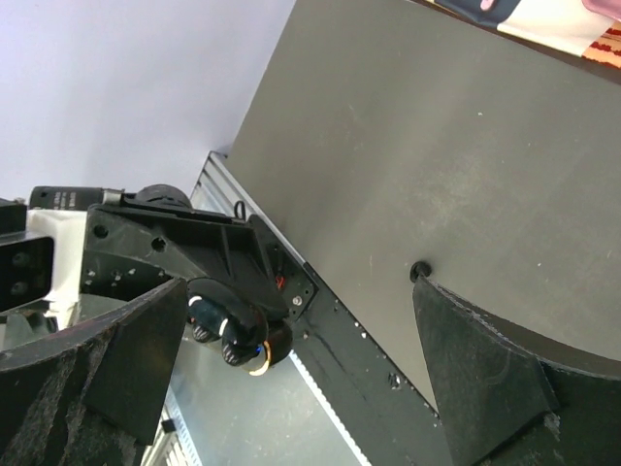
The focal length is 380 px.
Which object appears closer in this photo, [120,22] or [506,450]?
[506,450]

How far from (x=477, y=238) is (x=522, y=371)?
0.350 m

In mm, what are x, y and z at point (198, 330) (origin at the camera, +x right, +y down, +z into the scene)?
(-59, 49, 198)

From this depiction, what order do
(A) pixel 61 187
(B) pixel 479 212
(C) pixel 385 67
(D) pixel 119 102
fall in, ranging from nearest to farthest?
(A) pixel 61 187, (B) pixel 479 212, (C) pixel 385 67, (D) pixel 119 102

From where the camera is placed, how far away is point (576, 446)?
0.063 m

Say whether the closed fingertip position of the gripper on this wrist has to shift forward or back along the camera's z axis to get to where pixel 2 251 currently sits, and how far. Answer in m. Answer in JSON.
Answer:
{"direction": "forward", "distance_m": 0.050}

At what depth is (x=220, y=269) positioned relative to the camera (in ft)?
0.702

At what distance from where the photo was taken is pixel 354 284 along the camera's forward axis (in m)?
0.507

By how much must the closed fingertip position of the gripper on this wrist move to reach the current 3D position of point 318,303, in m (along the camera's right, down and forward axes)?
(0.016, 0.076, 0.397)

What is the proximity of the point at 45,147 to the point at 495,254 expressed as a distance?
67.7 cm

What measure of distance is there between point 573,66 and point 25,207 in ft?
1.481

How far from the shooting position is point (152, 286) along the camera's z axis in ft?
0.784

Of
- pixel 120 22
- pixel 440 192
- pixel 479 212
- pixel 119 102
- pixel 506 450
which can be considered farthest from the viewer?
pixel 119 102

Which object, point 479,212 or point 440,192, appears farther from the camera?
point 440,192

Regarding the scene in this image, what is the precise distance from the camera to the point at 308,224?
1.888ft

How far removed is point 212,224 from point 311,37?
47.9cm

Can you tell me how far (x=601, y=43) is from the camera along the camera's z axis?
32.6cm

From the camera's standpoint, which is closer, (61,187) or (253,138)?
(61,187)

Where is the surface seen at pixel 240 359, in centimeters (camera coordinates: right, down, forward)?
(-3.2, 5.7, 17.4)

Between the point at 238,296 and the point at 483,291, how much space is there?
11.69 inches

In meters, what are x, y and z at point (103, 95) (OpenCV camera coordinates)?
(-0.335, -0.227, 0.609)

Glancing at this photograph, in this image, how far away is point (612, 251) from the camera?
12.52 inches

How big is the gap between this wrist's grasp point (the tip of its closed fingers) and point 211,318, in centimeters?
6.0

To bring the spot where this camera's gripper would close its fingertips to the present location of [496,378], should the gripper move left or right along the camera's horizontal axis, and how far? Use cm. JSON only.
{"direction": "right", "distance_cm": 4.6}

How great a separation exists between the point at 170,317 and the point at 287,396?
49.3cm

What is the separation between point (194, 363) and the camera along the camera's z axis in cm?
76.5

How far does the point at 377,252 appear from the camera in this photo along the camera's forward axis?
484 mm
